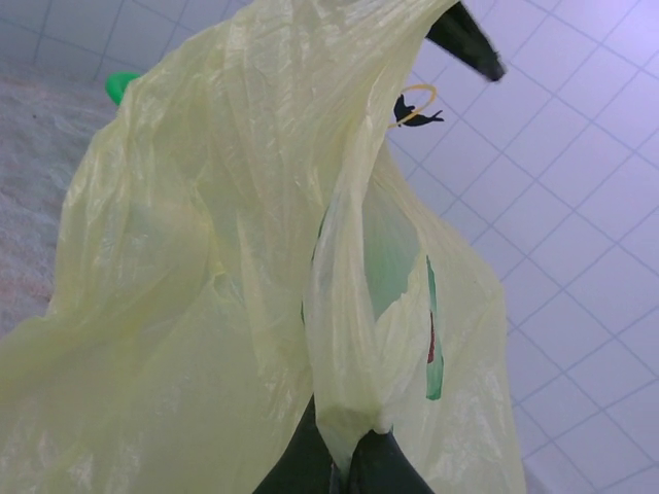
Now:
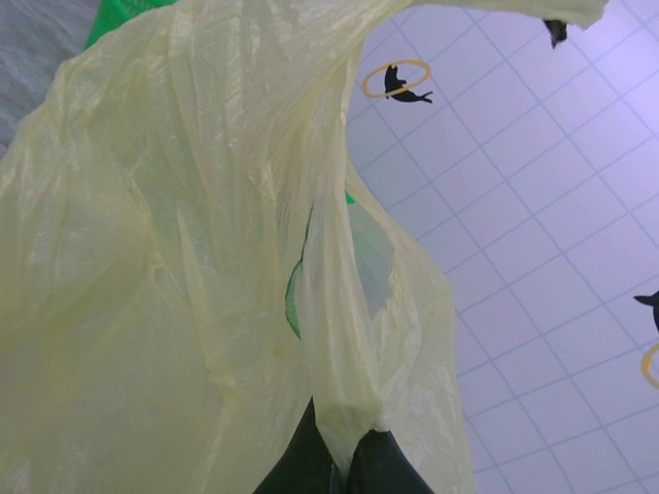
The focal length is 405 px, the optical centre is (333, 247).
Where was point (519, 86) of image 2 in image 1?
[528, 85]
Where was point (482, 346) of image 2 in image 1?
[550, 358]
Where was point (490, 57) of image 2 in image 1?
hidden
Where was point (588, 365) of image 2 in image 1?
out of view
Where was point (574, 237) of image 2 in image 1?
[625, 224]
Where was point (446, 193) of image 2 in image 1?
[477, 206]
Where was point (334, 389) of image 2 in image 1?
on the gripper
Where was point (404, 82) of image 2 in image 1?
[412, 108]
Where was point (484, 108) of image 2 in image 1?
[497, 114]
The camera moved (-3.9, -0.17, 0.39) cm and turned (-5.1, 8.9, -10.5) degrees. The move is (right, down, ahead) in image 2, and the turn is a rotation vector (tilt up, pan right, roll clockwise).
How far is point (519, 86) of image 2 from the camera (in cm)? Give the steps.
Match in image 1: (528, 85)
Lens distortion: small
Without the rotation = (528, 85) rotated by (5.1, -8.9, 10.5) degrees = (489, 86)
Shift in x = 489 - 519 = -30 px
Pixels from centre = 489 - 333 = 156 px
Depth = (focal length * move right - pixels from centre * move ahead) / shift = (405 * (-3.9) - 156 * 0.39) / (-30) = (-1579.5 - 60.84) / (-30) = -1640.34 / (-30) = 54.7 cm
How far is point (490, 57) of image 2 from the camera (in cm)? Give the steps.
Match in image 1: hidden, so can't triangulate
Depth: about 57.0 cm
